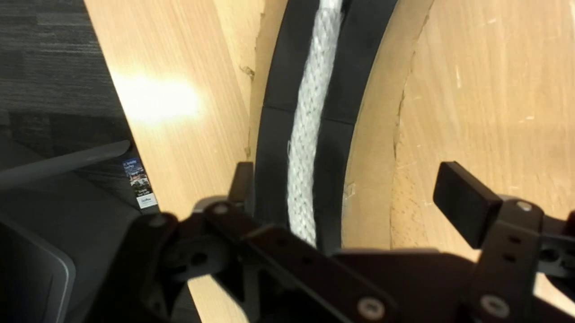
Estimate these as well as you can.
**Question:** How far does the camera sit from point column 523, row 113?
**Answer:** 25.7 centimetres

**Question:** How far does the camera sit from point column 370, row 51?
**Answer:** 20.2 centimetres

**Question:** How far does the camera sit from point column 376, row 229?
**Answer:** 24.7 centimetres

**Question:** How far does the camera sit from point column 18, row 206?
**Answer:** 113.1 centimetres

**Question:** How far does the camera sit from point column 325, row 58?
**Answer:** 19.9 centimetres

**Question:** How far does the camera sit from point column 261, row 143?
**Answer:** 23.0 centimetres

